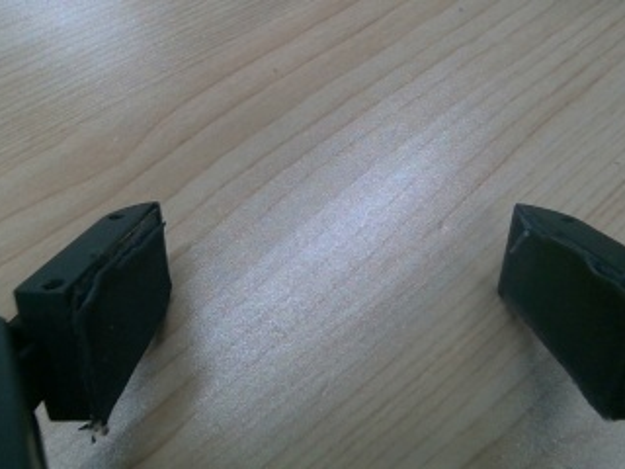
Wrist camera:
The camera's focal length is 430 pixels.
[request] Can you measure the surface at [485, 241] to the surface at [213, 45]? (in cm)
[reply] 10.2 centimetres
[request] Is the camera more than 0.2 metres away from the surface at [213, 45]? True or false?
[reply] false
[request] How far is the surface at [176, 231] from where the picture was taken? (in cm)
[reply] 10.9 centimetres
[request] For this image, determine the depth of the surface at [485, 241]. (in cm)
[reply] 11.0 centimetres
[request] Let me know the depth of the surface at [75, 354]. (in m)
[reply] 0.064 metres
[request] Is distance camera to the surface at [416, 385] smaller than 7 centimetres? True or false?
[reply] false
